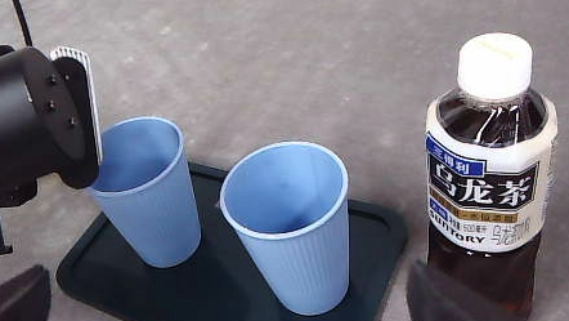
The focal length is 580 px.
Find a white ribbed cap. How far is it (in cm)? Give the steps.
Position in the image: (496, 59)
Endpoints: (494, 34), (494, 99)
Size in the image = 99 - 34 = 65 px
Physical size ≈ 3.2 cm
Distance = focal length * physical size / size in the image = 580 * 3.2 / 65 = 28.6 cm
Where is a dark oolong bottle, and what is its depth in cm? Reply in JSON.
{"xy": [493, 128], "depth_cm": 27.1}
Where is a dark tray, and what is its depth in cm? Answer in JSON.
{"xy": [210, 304], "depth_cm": 44.3}
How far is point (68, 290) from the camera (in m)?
0.483
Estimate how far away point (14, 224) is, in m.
0.567
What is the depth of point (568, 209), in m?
0.430
